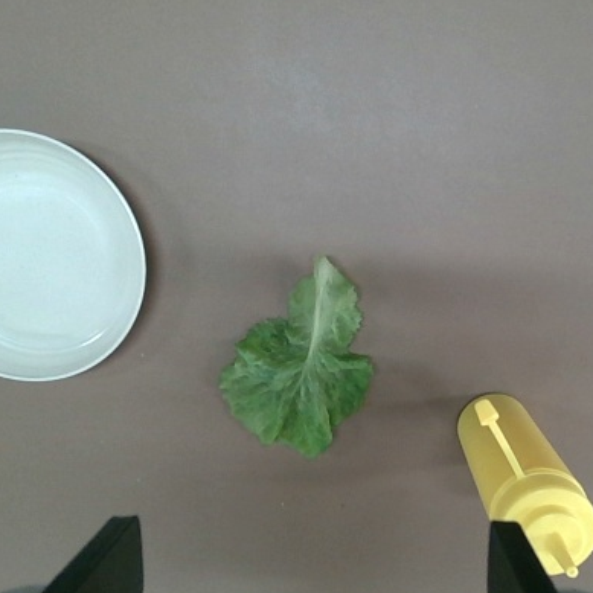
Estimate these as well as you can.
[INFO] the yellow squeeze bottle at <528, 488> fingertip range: 0.230 m
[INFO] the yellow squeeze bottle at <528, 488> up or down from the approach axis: down
